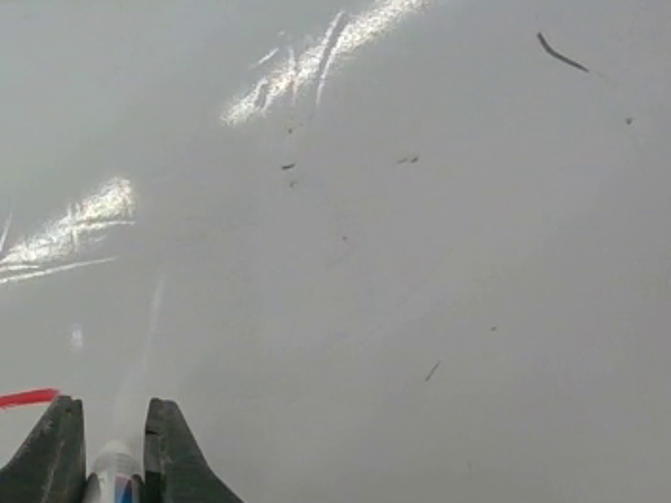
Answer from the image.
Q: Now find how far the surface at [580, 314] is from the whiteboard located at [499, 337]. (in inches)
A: 0.7 inches
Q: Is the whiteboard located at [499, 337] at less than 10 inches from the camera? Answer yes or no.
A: yes
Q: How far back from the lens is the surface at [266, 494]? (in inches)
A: About 7.3 inches.
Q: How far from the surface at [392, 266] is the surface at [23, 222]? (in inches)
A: Somewhere around 3.2 inches.
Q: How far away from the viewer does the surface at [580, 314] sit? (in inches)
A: Roughly 7.7 inches.
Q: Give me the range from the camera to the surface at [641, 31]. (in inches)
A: That's 7.6 inches.
